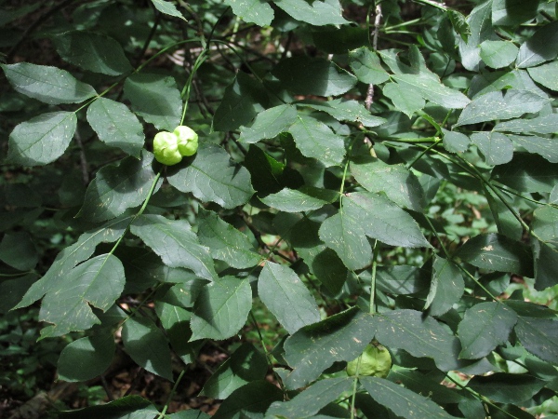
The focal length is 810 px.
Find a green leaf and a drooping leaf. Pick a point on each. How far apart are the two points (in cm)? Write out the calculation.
Green leaf: pixel (73, 259), depth: about 47.7 cm
Drooping leaf: pixel (326, 344), depth: about 46.3 cm
Offset in the image plane: about 15.6 cm
Depth offset = 47.7 - 46.3 = 1.4 cm
Total distance = sqrt(offset in the image plane^2 + depth offset^2) = sqrt(15.6^2 + 1.4^2) = 15.7 cm
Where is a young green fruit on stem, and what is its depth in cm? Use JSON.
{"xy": [371, 362], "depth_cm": 49.5}
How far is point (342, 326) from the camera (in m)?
0.47
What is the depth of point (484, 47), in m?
0.56
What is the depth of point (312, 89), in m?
0.55
